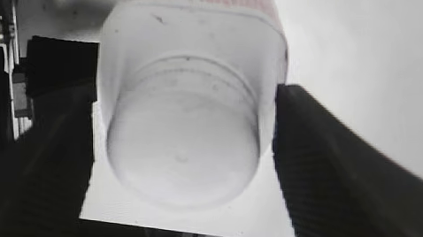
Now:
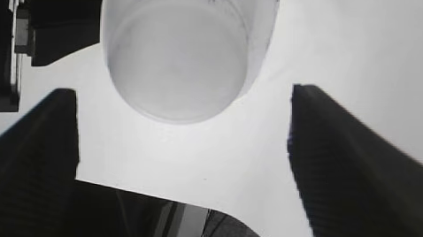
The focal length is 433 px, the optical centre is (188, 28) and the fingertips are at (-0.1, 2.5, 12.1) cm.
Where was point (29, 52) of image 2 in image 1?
[30, 117]
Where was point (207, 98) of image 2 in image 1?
[218, 183]
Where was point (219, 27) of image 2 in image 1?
[222, 112]
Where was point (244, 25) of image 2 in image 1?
[251, 93]
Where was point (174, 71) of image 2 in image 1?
[178, 161]
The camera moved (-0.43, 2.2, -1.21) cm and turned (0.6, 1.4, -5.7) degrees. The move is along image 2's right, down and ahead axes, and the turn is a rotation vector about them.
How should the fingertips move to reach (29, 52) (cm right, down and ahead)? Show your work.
Same point in image 1: (30, 117)
Lens distortion: small
With the camera's turn undone = (30, 117) rotated by (-0.6, -1.4, 5.7) degrees = (9, 106)
Parallax in y = 106 - 52 = 54 px
Pixels from centre = 106 - 28 = 78 px
Depth = (focal length * move down - pixels from centre * move ahead) / parallax = (433 * 2.2 - 78 * (-1.21)) / 54 = (952.6 - (-94.38)) / 54 = 1046.98 / 54 = 19.4 cm
Right of the camera = (x - centre x) * depth / focal length = (29 - 188) * 19.4 / 433 = -7.1 cm
Down from the camera = (y - centre y) * depth / focal length = (52 - 28) * 19.4 / 433 = 1.1 cm
From the fingertips = (right, down, depth) - fingertips = (-7.1, 1.1, 19.4) - (-0.1, 2.5, 12.1) = (-7.0, -1.4, 7.3) cm
Between the fingers? no
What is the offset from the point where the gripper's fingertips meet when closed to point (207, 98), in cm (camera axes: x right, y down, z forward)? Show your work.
Same point in image 1: (218, 183)
Lens distortion: small
With the camera's turn undone = (218, 183) rotated by (-0.6, -1.4, 5.7) degrees = (192, 190)
Parallax in y = 190 - 98 = 92 px
Pixels from centre = 190 - 28 = 162 px
Depth = (focal length * move down - pixels from centre * move ahead) / parallax = (433 * 2.2 - 162 * (-1.21)) / 92 = (952.6 - (-196.02)) / 92 = 1148.62 / 92 = 12.5 cm
Right of the camera = (x - centre x) * depth / focal length = (207 - 188) * 12.5 / 433 = 0.5 cm
Down from the camera = (y - centre y) * depth / focal length = (98 - 28) * 12.5 / 433 = 2.0 cm
From the fingertips = (right, down, depth) - fingertips = (0.5, 2.0, 12.5) - (-0.1, 2.5, 12.1) = (0.6, -0.5, 0.4) cm
Between the fingers? maybe
